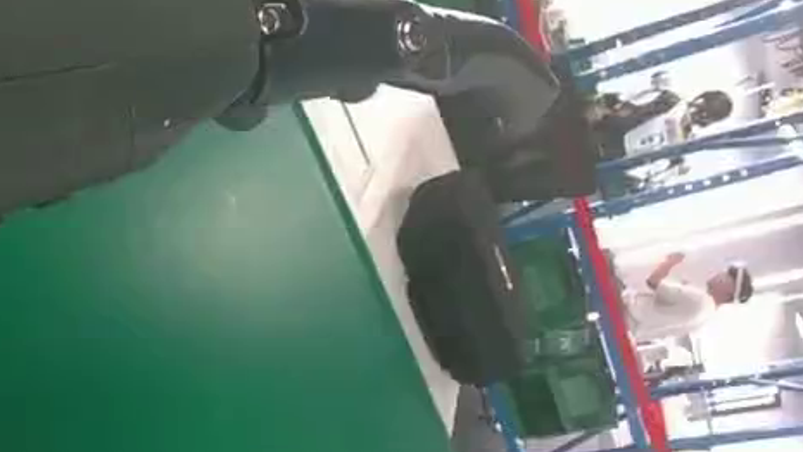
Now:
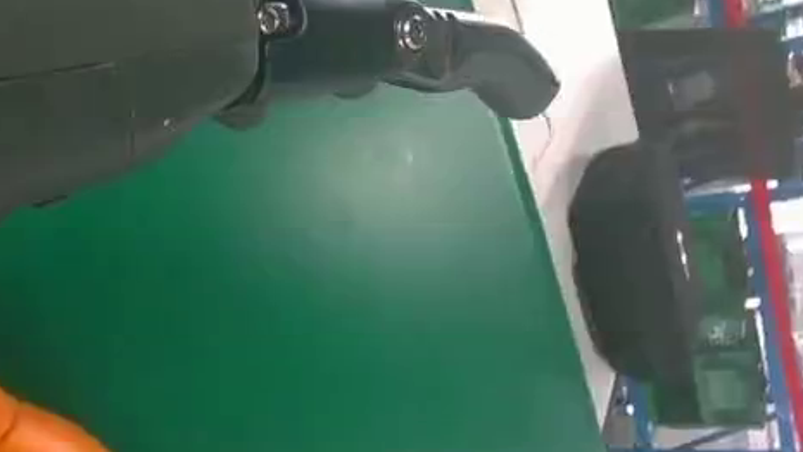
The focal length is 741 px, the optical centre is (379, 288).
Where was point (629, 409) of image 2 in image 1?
[498, 427]
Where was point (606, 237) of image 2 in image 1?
[434, 259]
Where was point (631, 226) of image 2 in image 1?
[453, 247]
